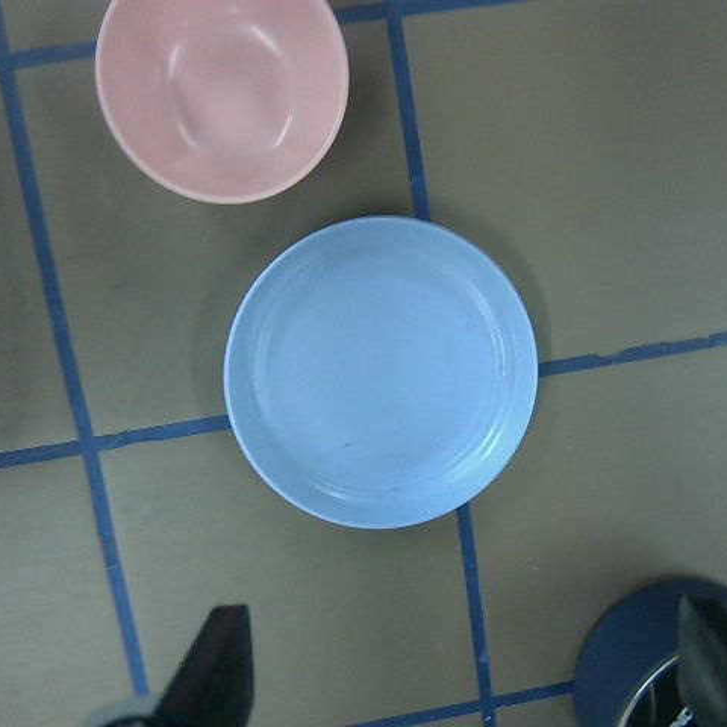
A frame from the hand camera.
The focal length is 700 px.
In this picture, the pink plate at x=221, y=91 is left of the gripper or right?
left

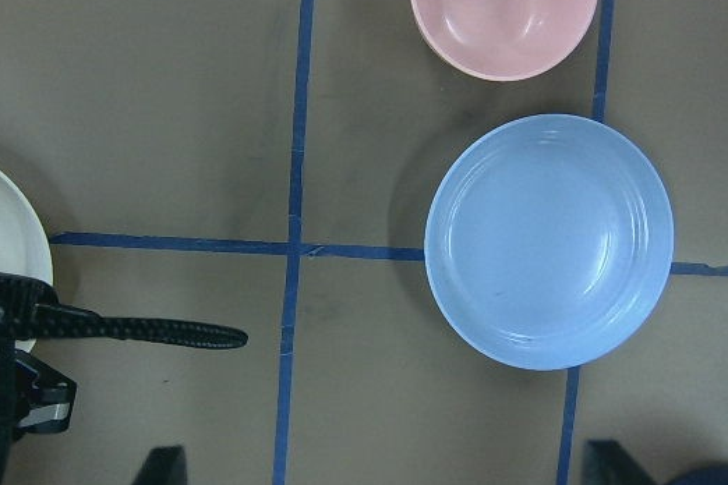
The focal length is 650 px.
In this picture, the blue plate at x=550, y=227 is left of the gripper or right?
right

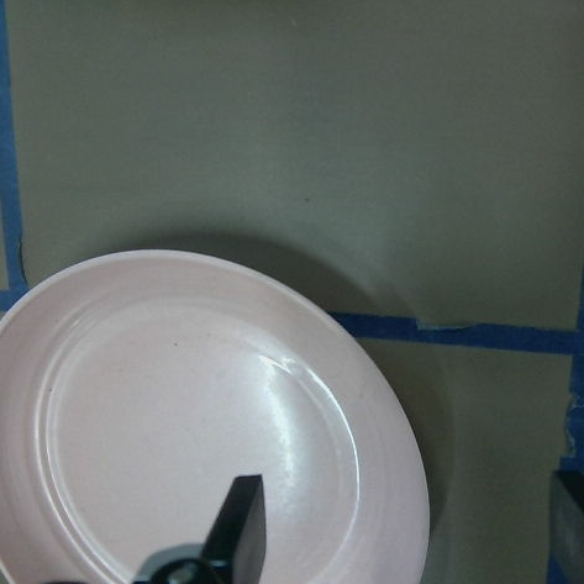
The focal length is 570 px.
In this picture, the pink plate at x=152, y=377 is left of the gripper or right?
left

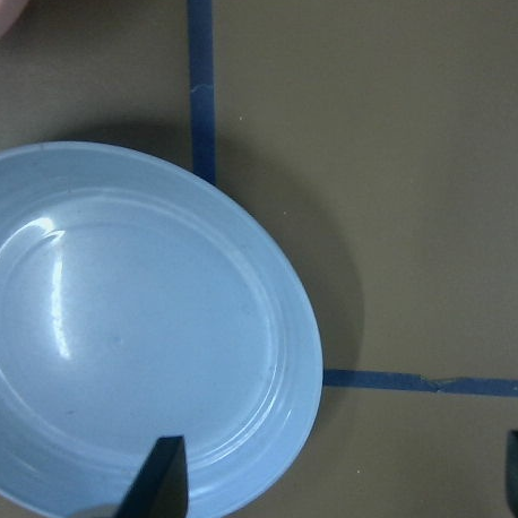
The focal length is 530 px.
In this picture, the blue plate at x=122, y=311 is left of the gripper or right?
left

